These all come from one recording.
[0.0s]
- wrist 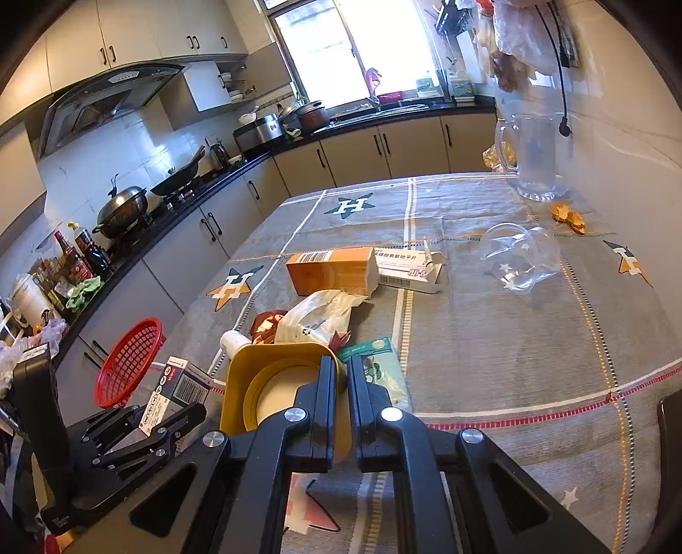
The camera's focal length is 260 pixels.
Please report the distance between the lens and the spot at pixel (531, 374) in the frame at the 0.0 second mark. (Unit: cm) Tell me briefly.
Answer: Around 16.4 cm.
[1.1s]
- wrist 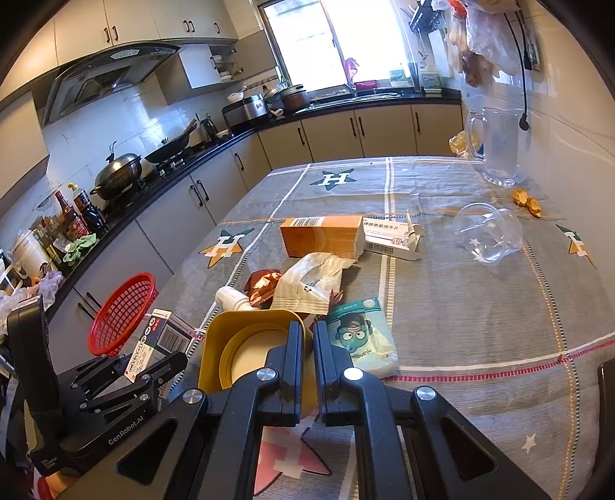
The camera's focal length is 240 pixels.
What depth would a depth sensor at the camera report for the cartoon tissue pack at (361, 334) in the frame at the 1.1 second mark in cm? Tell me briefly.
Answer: Its depth is about 19.1 cm.
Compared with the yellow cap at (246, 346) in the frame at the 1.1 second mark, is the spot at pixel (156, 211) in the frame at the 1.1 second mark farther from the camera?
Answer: Yes.
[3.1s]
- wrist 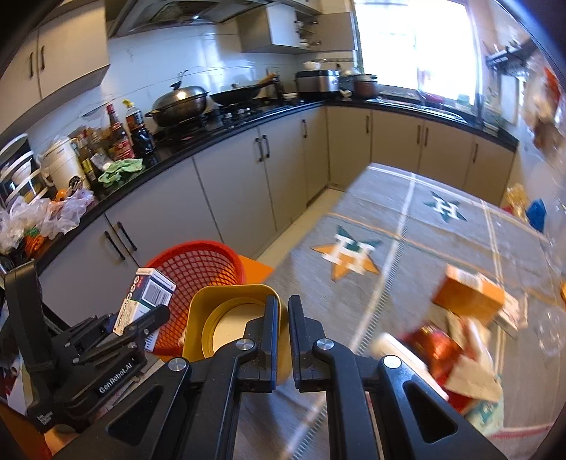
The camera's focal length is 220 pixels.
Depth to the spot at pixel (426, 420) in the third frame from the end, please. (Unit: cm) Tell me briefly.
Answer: Roughly 17.3 cm from the viewpoint.
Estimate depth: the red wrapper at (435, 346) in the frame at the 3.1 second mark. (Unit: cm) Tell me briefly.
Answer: Close to 15.0 cm.
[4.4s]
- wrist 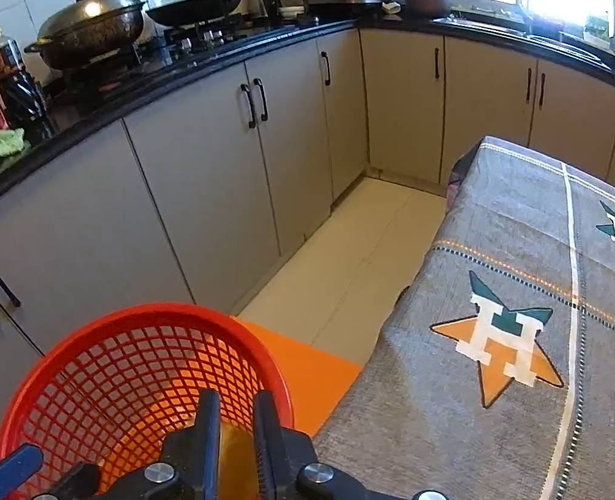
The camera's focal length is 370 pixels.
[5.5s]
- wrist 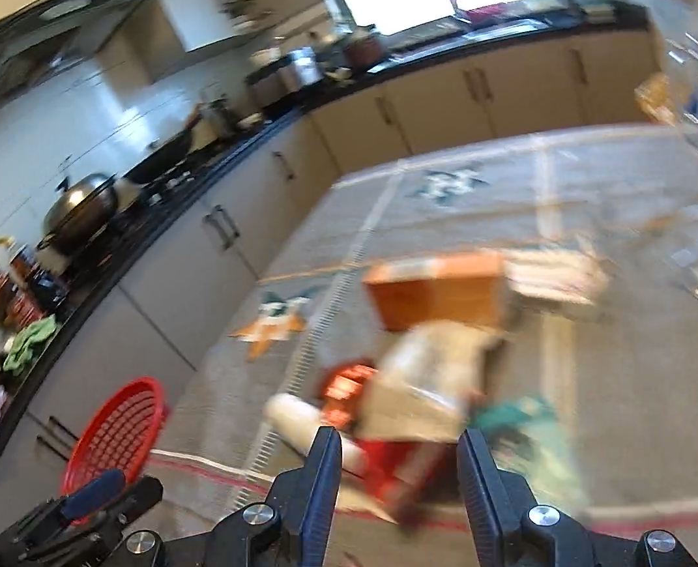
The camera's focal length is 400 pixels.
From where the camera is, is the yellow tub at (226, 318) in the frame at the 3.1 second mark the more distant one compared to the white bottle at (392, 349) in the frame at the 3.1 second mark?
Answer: No.
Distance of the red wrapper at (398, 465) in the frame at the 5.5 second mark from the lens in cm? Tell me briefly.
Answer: Approximately 18.0 cm.
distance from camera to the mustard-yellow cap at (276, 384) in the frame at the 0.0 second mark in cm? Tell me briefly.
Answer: About 13.4 cm from the camera.
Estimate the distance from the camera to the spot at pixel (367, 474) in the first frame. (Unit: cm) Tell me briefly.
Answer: The depth is 14.9 cm.
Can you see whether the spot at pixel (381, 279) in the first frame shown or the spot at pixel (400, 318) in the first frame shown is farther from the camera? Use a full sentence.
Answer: The spot at pixel (381, 279) in the first frame shown, it's more distant.
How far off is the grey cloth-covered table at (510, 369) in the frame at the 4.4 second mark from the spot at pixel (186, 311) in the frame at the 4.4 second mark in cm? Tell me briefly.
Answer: Straight line: 22.7 cm.
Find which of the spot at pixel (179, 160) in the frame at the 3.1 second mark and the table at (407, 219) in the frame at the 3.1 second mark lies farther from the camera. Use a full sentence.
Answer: The spot at pixel (179, 160) in the frame at the 3.1 second mark is the more distant one.
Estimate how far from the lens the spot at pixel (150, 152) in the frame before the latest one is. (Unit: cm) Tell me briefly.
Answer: 70.5 cm from the camera.
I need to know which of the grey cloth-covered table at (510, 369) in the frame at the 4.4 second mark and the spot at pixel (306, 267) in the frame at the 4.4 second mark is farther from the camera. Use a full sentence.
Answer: I think the spot at pixel (306, 267) in the frame at the 4.4 second mark.
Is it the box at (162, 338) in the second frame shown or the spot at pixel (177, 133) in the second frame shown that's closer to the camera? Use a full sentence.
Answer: The closer one is the box at (162, 338) in the second frame shown.
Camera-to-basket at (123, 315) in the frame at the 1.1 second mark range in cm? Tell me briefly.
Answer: Estimated at 42.3 cm.
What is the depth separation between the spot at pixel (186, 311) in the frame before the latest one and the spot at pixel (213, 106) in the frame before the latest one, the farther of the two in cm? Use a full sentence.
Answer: The spot at pixel (213, 106) in the frame before the latest one is 57.7 cm farther back.
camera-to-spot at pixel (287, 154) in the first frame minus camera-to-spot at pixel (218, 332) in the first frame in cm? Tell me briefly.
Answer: It's 119.5 cm deeper.
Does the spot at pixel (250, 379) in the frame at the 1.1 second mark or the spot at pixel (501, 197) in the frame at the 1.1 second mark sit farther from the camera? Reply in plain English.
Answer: the spot at pixel (501, 197) in the frame at the 1.1 second mark
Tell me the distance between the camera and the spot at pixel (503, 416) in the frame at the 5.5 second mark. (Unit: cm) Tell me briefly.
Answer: It's 19.2 cm away.
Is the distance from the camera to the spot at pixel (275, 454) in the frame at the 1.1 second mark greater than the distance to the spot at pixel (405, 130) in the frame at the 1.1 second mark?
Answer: No.
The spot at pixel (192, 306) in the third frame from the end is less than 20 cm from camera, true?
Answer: Yes.
